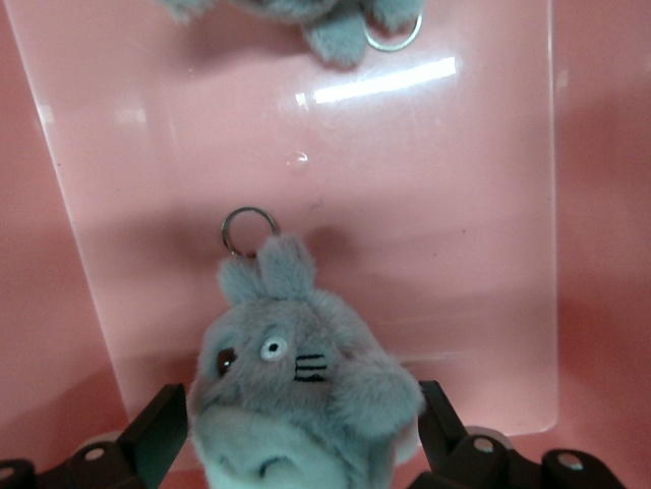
From the wrist camera view, how far is the grey plush toy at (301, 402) from the fingertips? Round it.
=> 0.04 metres
